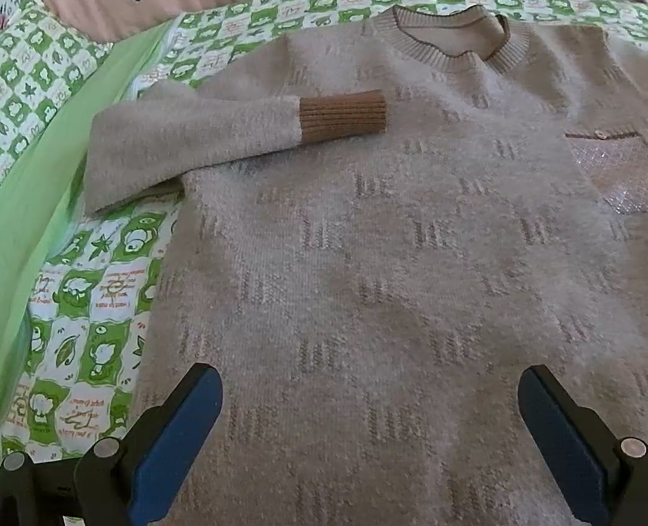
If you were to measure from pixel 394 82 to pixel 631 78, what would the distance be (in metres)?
0.254

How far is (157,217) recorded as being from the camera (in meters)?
0.282

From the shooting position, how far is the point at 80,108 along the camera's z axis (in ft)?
1.413

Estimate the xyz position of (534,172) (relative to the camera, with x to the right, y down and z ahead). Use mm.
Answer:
(144, -63, 228)

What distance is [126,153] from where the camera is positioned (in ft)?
0.908

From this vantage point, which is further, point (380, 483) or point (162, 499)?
point (380, 483)

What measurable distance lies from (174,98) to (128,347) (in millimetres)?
232

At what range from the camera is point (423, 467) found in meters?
0.142

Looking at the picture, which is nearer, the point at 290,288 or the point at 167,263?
the point at 290,288

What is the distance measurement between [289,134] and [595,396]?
0.822 ft

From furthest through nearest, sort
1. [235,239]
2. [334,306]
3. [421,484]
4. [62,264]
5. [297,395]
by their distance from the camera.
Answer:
[62,264], [235,239], [334,306], [297,395], [421,484]

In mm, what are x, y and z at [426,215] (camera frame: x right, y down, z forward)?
(61, -29, 223)

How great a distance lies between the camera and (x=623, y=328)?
155 mm

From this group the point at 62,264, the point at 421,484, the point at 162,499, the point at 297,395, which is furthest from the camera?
the point at 62,264

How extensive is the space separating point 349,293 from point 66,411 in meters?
0.200

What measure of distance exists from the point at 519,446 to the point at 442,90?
0.277m

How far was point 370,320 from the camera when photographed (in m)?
0.192

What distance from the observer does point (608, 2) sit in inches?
13.51

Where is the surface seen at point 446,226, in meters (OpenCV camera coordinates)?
(0.072, -0.022, 0.217)

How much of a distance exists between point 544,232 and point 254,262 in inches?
6.84

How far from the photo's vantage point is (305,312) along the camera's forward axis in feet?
0.658

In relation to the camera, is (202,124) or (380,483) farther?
(202,124)

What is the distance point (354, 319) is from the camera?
0.195 meters
